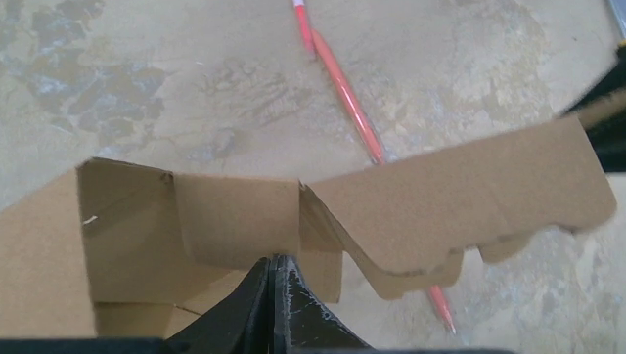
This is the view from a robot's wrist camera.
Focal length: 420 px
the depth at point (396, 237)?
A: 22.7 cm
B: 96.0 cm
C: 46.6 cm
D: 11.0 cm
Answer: D
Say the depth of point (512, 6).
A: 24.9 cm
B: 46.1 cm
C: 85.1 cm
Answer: B
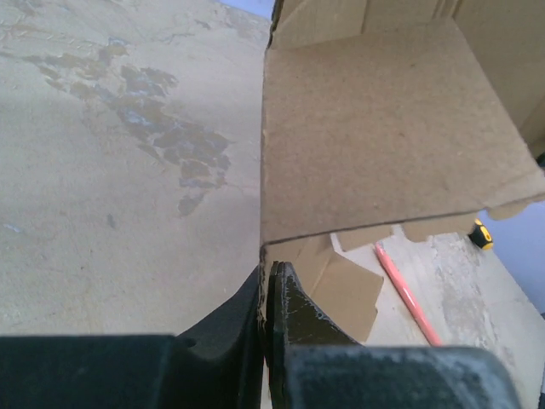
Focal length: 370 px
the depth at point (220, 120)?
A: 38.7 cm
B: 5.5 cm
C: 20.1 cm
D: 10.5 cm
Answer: A
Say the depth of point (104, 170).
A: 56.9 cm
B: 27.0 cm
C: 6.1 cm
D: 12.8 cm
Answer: B
